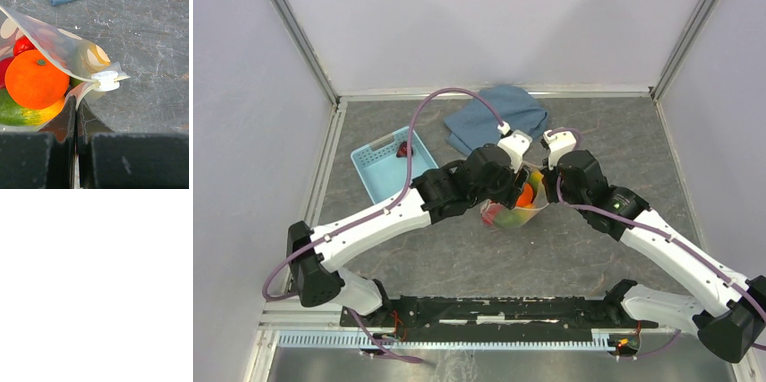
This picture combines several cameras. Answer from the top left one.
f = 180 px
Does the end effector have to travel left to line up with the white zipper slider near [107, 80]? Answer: nope
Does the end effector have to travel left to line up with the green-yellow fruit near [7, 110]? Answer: yep
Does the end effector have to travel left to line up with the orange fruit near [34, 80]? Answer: yep
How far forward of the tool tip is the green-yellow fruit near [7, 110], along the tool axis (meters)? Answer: 0.035
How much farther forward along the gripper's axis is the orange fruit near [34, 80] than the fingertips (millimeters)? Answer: 44
